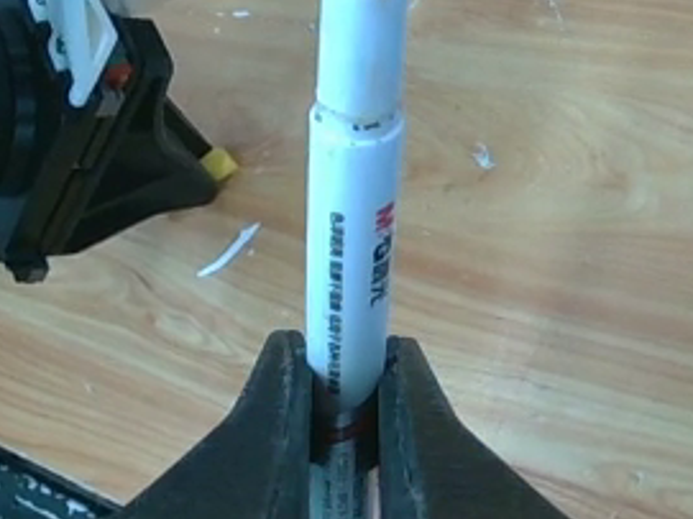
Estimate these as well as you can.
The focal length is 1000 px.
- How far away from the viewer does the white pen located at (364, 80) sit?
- Maybe 9.7 cm.
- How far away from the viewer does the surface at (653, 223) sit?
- Maybe 33.1 cm.
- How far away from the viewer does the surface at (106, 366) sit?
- Maybe 42.1 cm.
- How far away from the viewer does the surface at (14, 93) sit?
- Maybe 29.7 cm.
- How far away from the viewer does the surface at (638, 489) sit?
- Maybe 31.6 cm.
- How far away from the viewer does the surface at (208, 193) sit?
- Maybe 40.3 cm.
